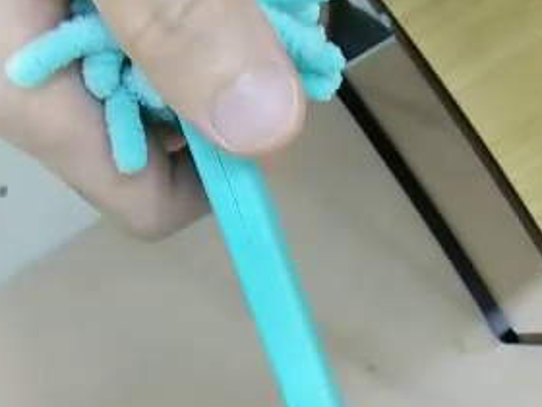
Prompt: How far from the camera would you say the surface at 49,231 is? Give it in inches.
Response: Around 51.6 in

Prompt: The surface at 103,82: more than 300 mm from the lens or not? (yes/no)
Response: No

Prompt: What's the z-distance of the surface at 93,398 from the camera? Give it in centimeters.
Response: Around 42.7 cm

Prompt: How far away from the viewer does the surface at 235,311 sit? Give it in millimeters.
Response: Around 434 mm

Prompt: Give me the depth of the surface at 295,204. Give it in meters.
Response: Around 0.445 m

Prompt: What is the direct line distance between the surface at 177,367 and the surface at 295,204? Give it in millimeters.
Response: Around 127 mm

